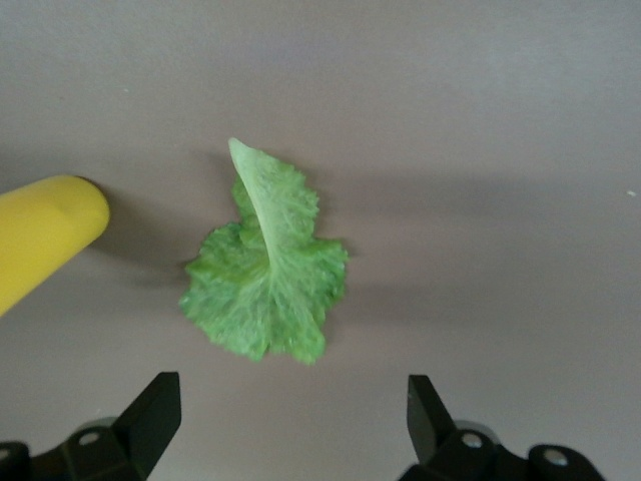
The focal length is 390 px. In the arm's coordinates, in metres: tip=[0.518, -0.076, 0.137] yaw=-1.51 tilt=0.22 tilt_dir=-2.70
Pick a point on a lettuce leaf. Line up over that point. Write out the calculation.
Lettuce leaf: pixel (267, 280)
Where the gripper would land: (292, 278)
Error right in the picture ≈ -0.017 m
Error up in the picture ≈ 0.000 m
Picture right, in the arm's axes = (cos(yaw), sin(yaw)) = (cos(-1.51), sin(-1.51)) = (0.061, -0.998)
Picture up, in the arm's axes = (-sin(yaw), cos(yaw)) = (0.998, 0.061)
Move = error right × picture right + error up × picture up = -0.017 × (0.061, -0.998) + 0.000 × (0.998, 0.061) = (-0.001, 0.017) m
Goal = tip + move = (0.518, -0.076) + (-0.001, 0.017) = (0.517, -0.059) m
Length of the move = √((-0.001)² + 0.017²) = 0.017 m
Lined up already (within 0.02 m)? 0.017 < 0.02, so yes
